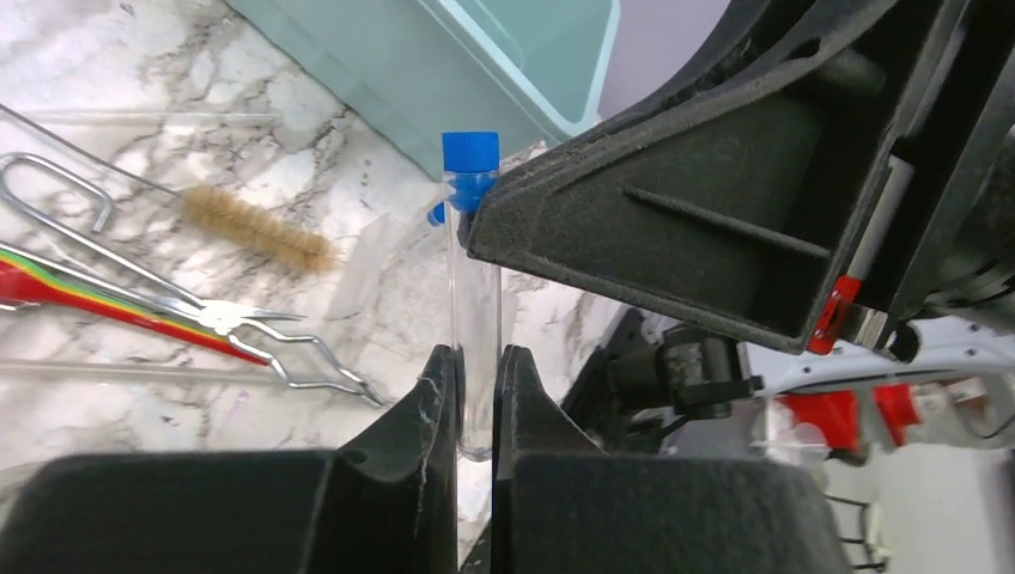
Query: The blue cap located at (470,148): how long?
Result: That's around 1.2cm.
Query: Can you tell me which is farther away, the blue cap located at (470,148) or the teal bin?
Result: The teal bin lies farther out.
